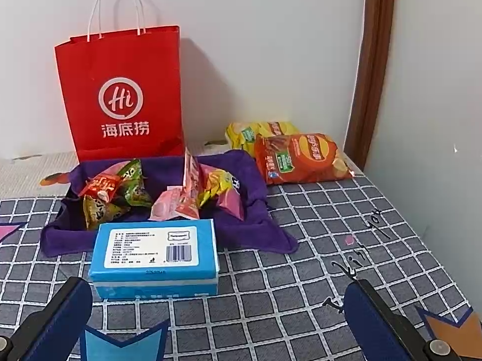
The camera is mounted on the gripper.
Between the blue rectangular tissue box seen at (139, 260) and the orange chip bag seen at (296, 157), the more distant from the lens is the orange chip bag.
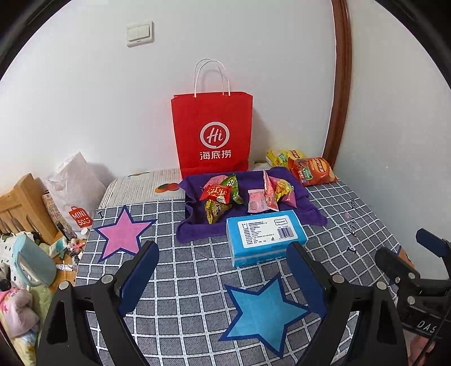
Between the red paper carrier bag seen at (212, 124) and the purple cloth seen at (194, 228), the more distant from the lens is the red paper carrier bag.
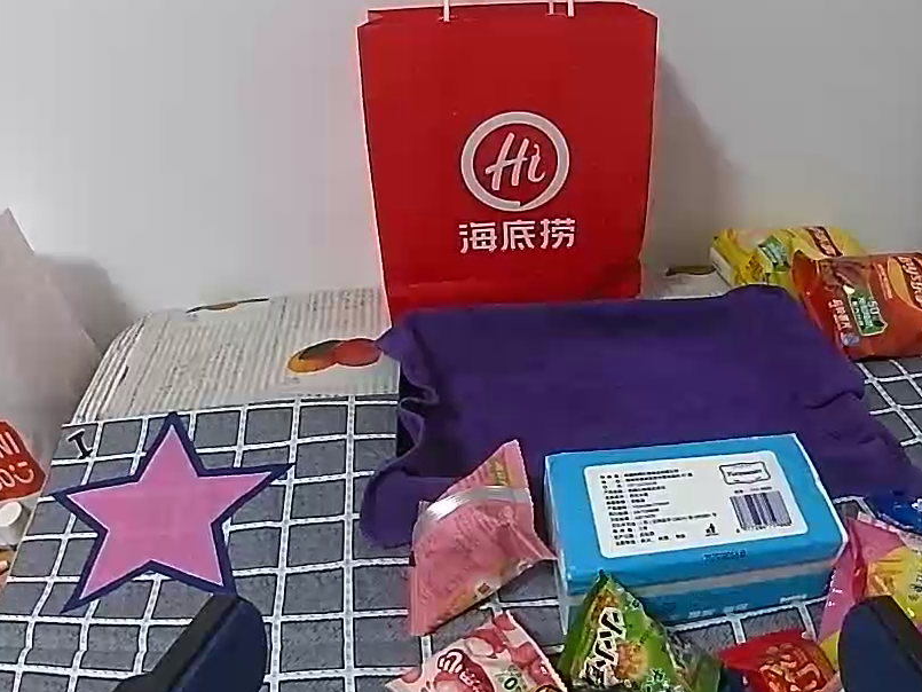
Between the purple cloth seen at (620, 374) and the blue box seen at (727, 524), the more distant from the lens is the purple cloth.
